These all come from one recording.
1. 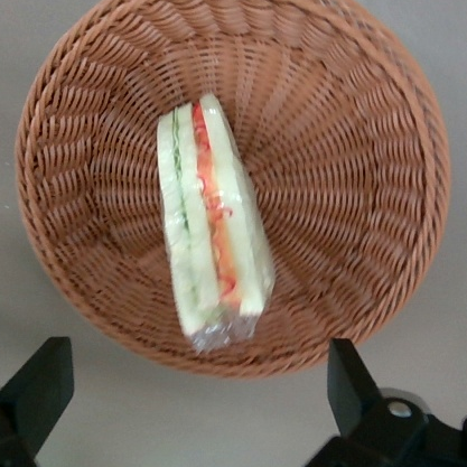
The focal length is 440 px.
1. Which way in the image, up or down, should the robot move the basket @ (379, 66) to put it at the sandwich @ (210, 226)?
Down
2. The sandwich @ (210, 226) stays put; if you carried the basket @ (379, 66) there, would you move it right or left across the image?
Left
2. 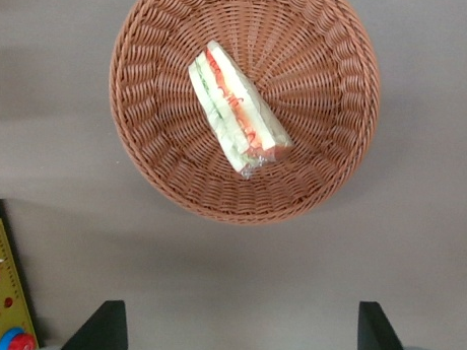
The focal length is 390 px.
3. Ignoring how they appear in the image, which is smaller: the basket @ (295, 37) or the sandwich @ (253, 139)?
The sandwich
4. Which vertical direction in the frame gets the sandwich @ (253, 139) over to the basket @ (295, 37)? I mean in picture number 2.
Up
